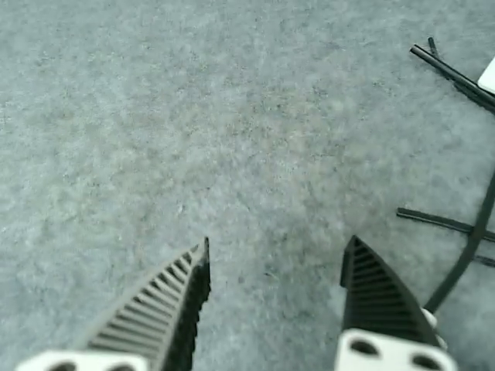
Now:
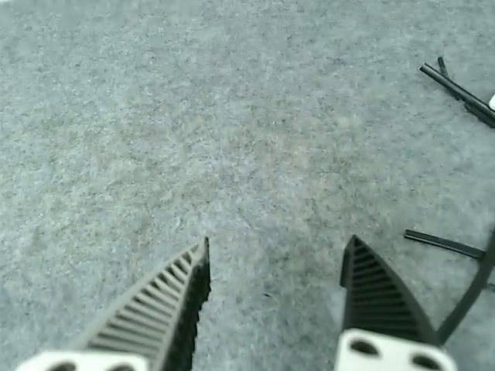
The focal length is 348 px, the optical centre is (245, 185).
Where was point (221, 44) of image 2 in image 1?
[215, 31]
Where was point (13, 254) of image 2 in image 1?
[24, 245]
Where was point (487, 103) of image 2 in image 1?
[476, 81]
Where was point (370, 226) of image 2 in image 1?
[363, 205]
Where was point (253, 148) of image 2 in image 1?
[249, 135]
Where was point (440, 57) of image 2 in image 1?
[430, 37]
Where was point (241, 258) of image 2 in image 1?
[242, 240]
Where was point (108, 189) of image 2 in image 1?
[112, 179]
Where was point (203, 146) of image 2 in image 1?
[202, 134]
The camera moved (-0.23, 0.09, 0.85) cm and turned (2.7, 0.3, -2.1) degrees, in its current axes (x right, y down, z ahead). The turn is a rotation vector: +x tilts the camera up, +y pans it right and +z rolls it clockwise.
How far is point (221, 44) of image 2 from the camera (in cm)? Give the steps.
In image 1: (215, 31)
Lens distortion: small
With the camera's turn undone = (215, 31) rotated by (-2.7, -0.3, 2.1) degrees = (219, 49)
Shift in y = 49 − 44 = 5 px, too small to triangulate
Estimated depth ≈ 29.1 cm
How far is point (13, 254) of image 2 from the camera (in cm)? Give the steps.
In image 1: (24, 245)
Lens distortion: small
With the camera's turn undone = (24, 245) rotated by (-2.7, -0.3, 2.1) degrees = (17, 254)
Shift in x = 17 − 13 = 4 px, too small to triangulate
Estimated depth ≈ 22.1 cm
